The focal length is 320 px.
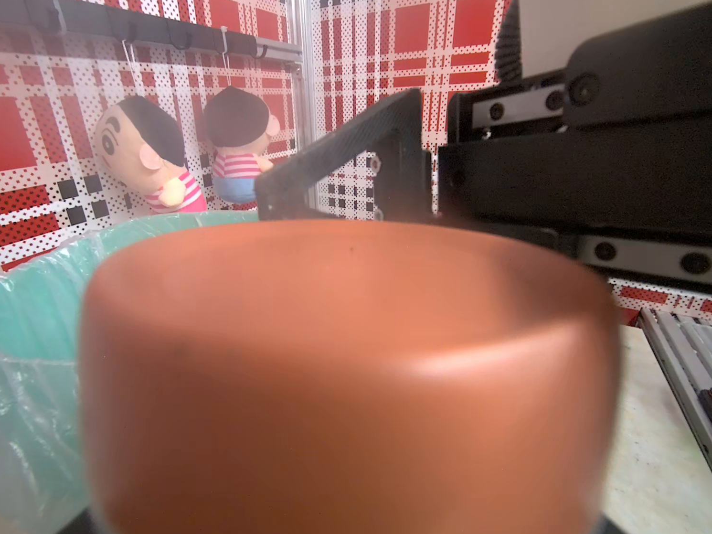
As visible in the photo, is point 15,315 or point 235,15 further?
point 235,15

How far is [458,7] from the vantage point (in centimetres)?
59.1

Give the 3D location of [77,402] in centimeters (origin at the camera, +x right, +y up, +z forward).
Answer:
(-12.5, -5.7, 13.9)

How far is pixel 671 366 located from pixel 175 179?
75.8 centimetres

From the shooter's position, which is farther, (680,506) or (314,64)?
(314,64)

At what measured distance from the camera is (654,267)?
9.4cm

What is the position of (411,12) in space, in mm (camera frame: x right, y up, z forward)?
(107, 467, 623)

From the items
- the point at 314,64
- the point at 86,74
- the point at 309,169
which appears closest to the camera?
the point at 309,169

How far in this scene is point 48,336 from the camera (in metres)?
0.226

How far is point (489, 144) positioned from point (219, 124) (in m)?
0.523

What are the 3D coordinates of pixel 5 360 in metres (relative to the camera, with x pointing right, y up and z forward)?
(-0.160, -0.040, 0.139)

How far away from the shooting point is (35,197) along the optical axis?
373 millimetres

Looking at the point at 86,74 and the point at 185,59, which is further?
the point at 185,59

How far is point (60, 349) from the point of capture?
0.771ft

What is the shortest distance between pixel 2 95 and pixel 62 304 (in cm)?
27.1

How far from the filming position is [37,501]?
14.1 cm

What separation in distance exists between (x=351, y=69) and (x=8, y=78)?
577 millimetres

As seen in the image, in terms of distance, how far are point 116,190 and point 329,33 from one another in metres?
0.539

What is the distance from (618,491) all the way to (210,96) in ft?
2.513

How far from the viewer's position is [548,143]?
0.332ft

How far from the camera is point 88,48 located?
384 mm

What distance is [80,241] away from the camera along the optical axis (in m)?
0.259

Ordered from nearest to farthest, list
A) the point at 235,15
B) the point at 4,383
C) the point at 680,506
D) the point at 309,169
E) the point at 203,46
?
the point at 309,169
the point at 4,383
the point at 680,506
the point at 203,46
the point at 235,15
